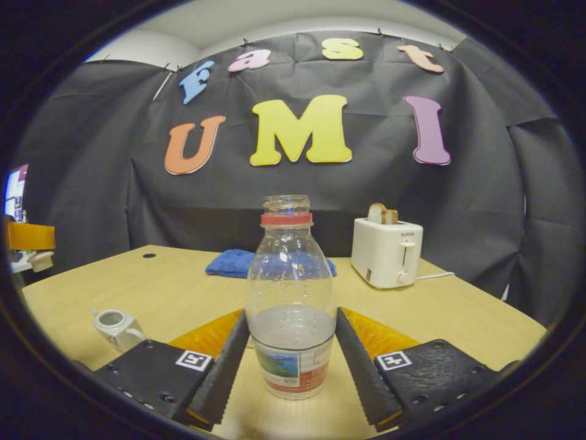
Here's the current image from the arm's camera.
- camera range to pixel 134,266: 49cm.
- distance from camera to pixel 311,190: 65cm.
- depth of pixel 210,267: 50cm.
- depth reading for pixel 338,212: 63cm.
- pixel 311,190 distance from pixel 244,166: 28cm.
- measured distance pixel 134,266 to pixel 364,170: 86cm.
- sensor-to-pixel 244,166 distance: 70cm.
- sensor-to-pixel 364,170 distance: 59cm.
